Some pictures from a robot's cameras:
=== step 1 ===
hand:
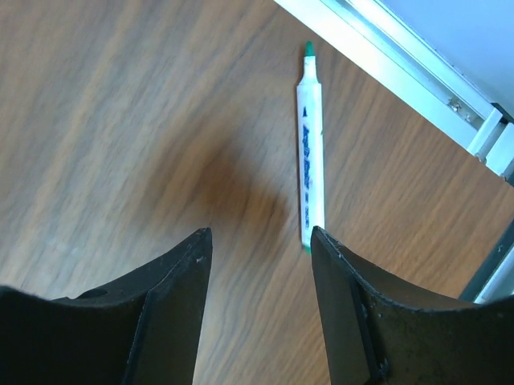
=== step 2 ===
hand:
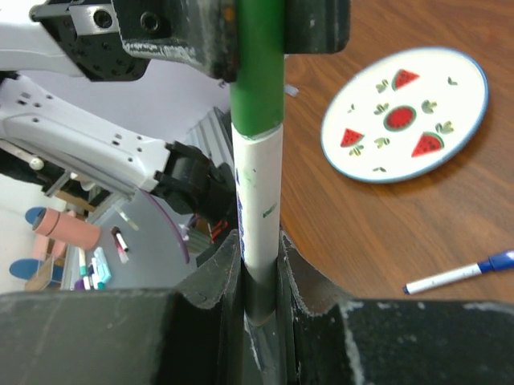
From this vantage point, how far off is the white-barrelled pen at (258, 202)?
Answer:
roughly 8.7 cm
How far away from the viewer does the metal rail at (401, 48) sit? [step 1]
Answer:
roughly 18.4 cm
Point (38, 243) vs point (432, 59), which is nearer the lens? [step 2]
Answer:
point (432, 59)
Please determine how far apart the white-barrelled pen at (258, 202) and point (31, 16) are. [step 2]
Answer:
roughly 24.4 cm
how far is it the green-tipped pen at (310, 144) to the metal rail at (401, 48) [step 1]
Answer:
roughly 8.3 cm
